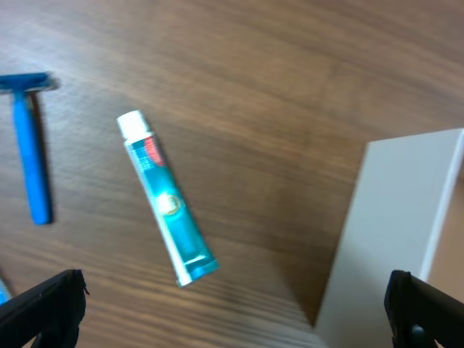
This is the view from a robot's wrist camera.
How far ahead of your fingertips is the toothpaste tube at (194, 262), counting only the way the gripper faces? 5.1 in
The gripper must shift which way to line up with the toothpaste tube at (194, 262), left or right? left
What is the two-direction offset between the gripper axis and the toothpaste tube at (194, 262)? 1.4 in to the left, then 4.1 in down
